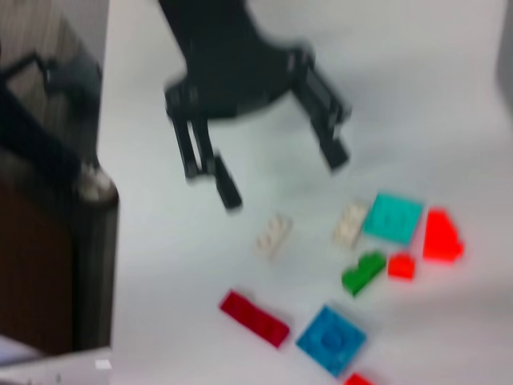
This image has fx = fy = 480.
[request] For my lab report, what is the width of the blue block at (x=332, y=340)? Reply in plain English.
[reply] The real-world width of the blue block at (x=332, y=340) is close to 30 millimetres.
